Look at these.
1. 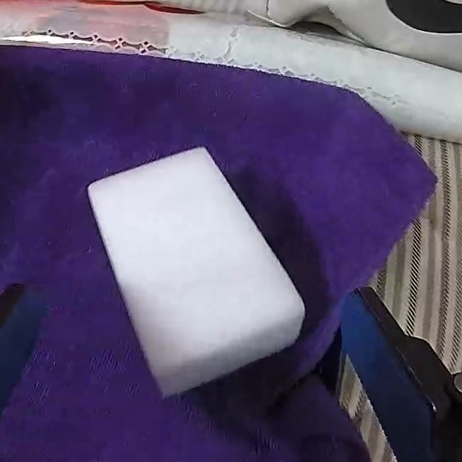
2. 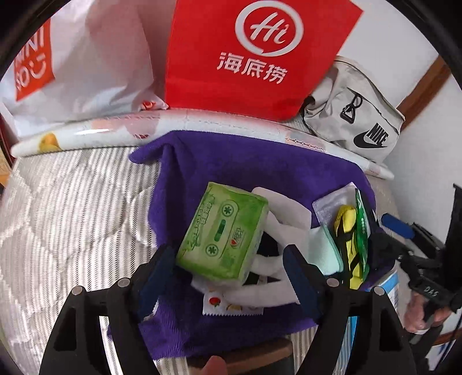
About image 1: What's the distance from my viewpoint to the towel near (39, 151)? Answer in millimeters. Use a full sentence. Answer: The distance from the camera to the towel near (39, 151) comes out to 215 mm.
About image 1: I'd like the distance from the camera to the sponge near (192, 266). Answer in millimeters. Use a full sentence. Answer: From where the picture was taken, the sponge near (192, 266) is about 137 mm away.
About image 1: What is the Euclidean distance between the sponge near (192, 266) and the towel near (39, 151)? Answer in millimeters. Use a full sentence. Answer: The actual distance between the sponge near (192, 266) and the towel near (39, 151) is close to 117 mm.
